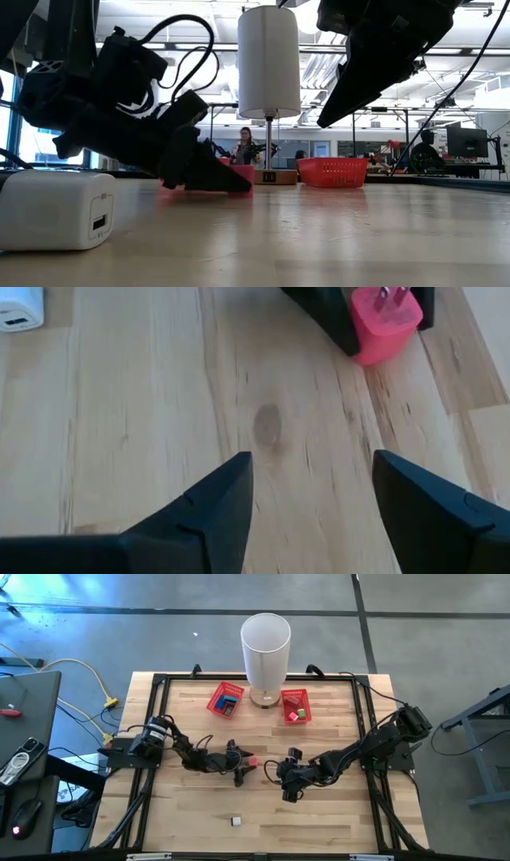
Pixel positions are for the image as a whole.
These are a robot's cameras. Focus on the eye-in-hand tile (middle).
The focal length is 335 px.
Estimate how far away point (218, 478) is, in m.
0.083
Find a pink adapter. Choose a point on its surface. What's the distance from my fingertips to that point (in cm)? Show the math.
Where the fingertips would meet: pixel (320, 463), depth ≈ 10.9 cm
Pink adapter: pixel (385, 318), depth ≈ 18.3 cm
Ahead = object depth - fingertip depth = 18.3 - 10.9 = 7.4 cm
Right of the fingertips ≈ 4.2 cm
Down from the fingertips ≈ -6.6 cm
Straight-line distance = √(ahead² + right² + down²) = √(7.4² + 4.2² + (-6.6)²) = 10.8 cm
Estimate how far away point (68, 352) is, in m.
0.211
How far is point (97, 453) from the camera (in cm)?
19.0
